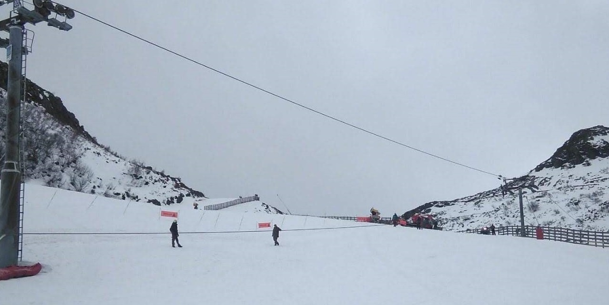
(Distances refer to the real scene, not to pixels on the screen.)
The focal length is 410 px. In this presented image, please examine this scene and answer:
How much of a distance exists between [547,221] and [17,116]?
221 feet

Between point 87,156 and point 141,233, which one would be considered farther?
point 87,156

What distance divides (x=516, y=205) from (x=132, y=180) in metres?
63.9

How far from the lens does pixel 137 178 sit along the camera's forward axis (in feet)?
185

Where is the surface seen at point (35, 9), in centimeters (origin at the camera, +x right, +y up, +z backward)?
(-929, 494, -1457)

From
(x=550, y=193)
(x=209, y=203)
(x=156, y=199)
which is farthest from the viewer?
(x=550, y=193)

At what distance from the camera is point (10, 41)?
15.0 m

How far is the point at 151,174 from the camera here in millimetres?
61381

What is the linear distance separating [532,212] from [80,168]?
66.5 meters

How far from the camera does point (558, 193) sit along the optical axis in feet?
243

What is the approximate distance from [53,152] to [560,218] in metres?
68.2

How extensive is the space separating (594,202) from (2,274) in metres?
72.4

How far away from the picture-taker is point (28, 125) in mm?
45448

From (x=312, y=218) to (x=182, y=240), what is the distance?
2448 centimetres

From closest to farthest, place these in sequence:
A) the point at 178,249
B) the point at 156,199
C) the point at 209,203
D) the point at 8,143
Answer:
the point at 8,143 < the point at 178,249 < the point at 156,199 < the point at 209,203

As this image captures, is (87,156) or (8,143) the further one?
(87,156)

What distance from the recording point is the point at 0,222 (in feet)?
46.8

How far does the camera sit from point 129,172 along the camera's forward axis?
56982mm

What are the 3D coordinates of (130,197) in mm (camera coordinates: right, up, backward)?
(-20312, -5254, -49211)

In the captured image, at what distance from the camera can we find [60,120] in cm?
6179

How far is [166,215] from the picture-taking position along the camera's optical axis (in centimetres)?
3192

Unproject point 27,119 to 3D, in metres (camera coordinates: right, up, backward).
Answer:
(-30.87, 3.75, -47.36)
